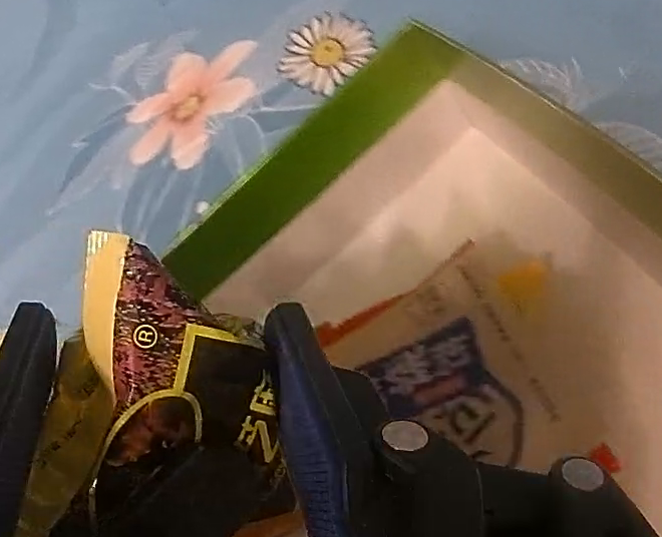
depth of pixel [164, 430]
Answer:
~4.0 inches
camera to pixel [397, 170] distance pls
Answer:
~10.3 inches
How much distance separates the camera from pixel [565, 134]?
Answer:
~7.3 inches
what is distance of pixel [588, 194] to the camera
Answer:
~8.2 inches
Determine whether pixel [158, 163] is located at a distance greater than 30 inches from the camera.
Answer:
no
Pixel [397, 170] from pixel [431, 494], distance?
Answer:
~7.8 inches
